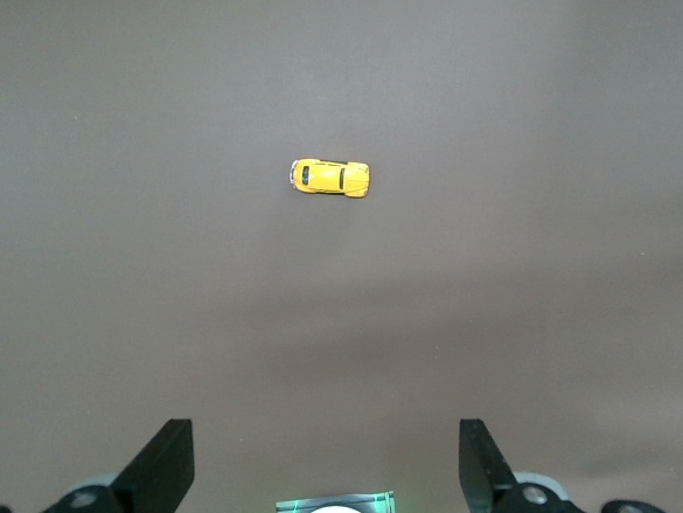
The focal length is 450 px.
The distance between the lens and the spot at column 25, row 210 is 25.8 inches.
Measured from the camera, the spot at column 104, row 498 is 4.2 inches away.
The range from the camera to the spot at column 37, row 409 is 28.3 inches.
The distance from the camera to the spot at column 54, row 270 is 26.5 inches.
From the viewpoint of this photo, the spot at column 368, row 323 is 26.9 inches away.
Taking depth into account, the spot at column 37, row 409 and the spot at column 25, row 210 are 12.3 inches apart.
